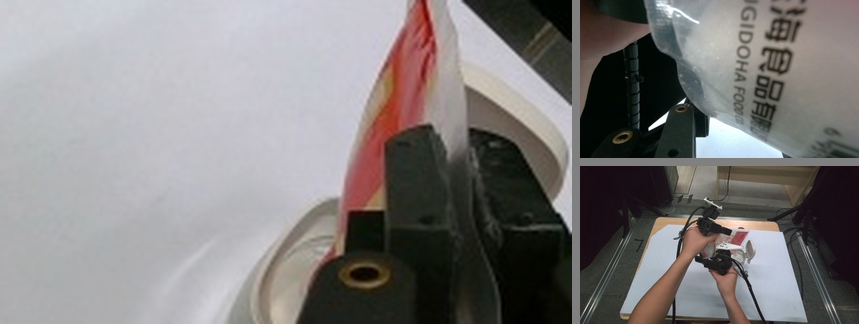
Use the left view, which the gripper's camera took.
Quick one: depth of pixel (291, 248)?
26.0 centimeters
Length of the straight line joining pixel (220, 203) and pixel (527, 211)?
28.2 centimeters
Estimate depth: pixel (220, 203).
35.4 centimeters
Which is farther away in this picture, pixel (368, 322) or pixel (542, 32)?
pixel (542, 32)
